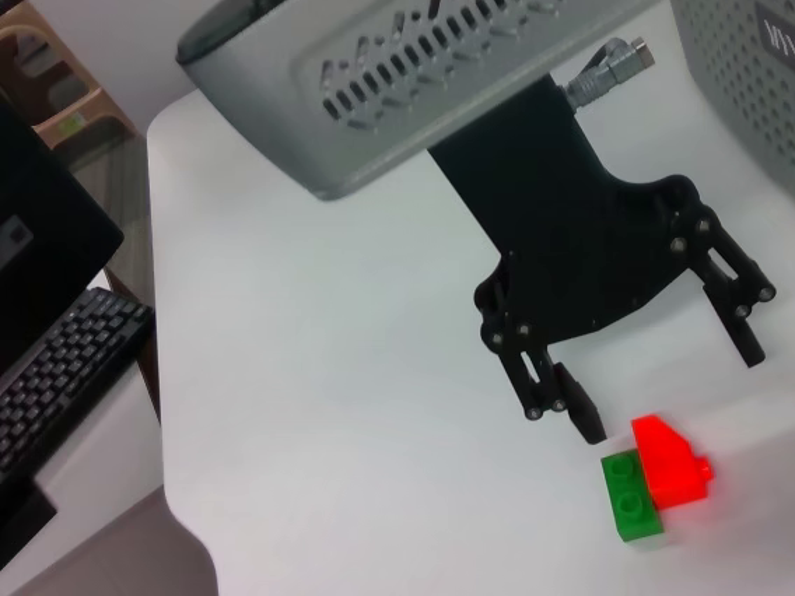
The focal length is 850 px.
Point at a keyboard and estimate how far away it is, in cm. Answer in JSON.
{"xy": [91, 344], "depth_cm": 82.9}
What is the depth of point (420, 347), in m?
0.419
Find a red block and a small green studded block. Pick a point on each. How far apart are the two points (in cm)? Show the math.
Red block: pixel (676, 476), depth ≈ 31.1 cm
Small green studded block: pixel (636, 515), depth ≈ 30.9 cm
Gap across the image ≈ 2.0 cm
Depth gap = 31.1 - 30.9 = 0.2 cm
Distance = √(gap across the image² + depth gap²) = √(2.0² + 0.2²) = 2.0 cm
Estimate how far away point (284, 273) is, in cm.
49.9
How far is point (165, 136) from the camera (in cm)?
66.2
